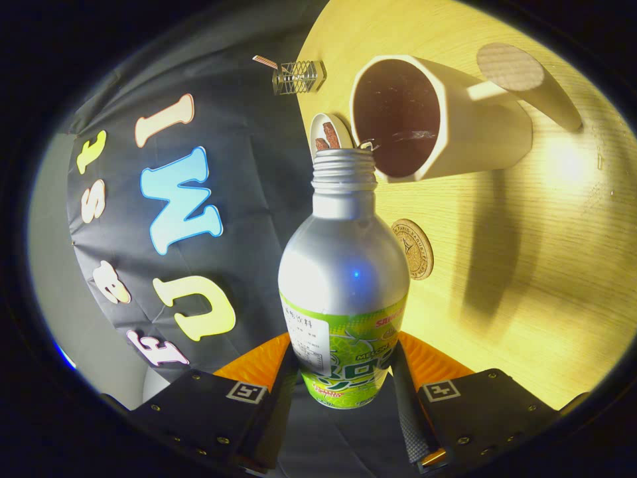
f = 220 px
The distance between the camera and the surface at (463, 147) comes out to 8.6 centimeters.
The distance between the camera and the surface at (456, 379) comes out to 6.0 centimeters.
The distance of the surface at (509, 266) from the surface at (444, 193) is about 11.5 centimeters.
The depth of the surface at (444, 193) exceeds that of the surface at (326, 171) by 12.1 centimeters.
